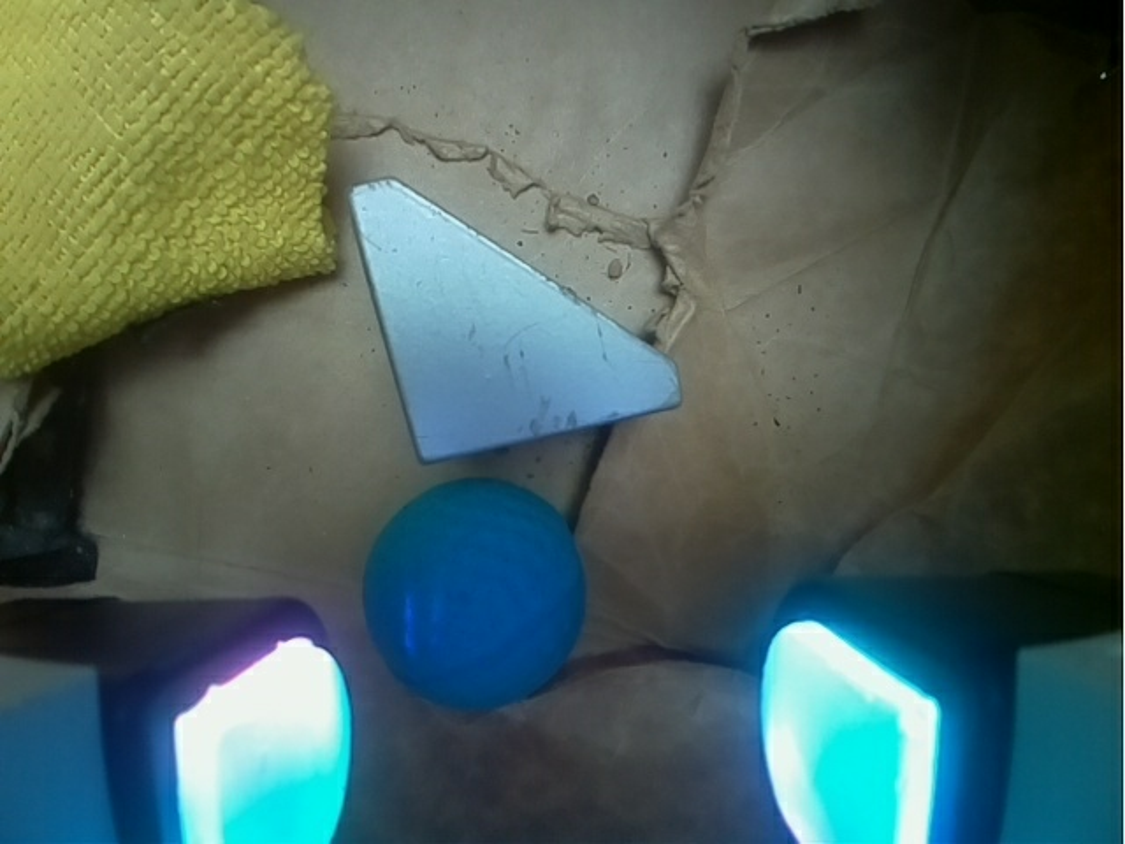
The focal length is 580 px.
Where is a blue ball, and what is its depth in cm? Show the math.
Position in the image: (475, 596)
Opposite edges: (474, 479), (474, 709)
Size in pixels = 709 - 479 = 230 px
True size: about 4.0 cm
Depth = focal length * true size / size in pixels = 580 * 4.0 / 230 = 10.1 cm
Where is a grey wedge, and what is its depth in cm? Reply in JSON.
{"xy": [500, 326], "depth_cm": 8.9}
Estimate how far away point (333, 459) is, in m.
0.118
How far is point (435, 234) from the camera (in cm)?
8.8
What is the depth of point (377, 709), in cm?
12.0
